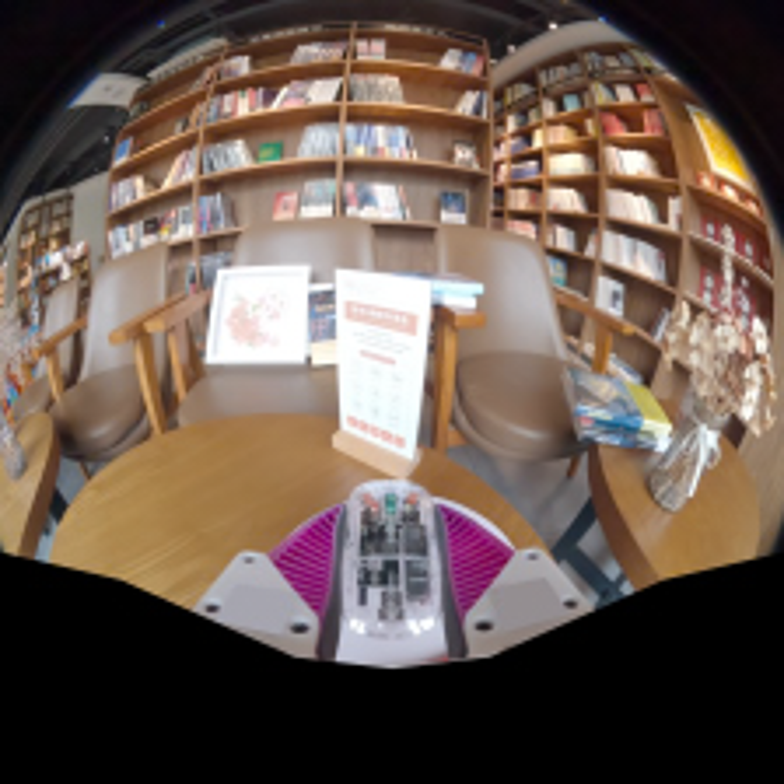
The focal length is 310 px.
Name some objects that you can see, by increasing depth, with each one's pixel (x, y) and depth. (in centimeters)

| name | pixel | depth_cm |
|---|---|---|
| white menu sign | [383, 320] | 28.8 |
| book | [456, 285] | 61.2 |
| book | [467, 302] | 61.6 |
| brown leather chair | [201, 393] | 65.5 |
| brown leather chair | [505, 397] | 71.2 |
| white framed picture | [260, 313] | 79.6 |
| book | [320, 295] | 81.8 |
| book | [267, 152] | 133.2 |
| book | [285, 204] | 158.0 |
| book | [453, 204] | 162.8 |
| book | [610, 295] | 179.7 |
| book | [558, 271] | 250.3 |

